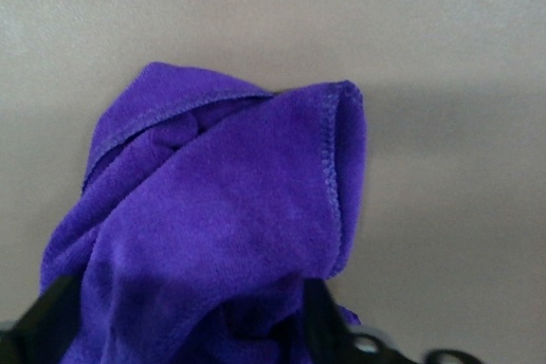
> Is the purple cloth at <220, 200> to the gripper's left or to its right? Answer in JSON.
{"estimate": "right"}
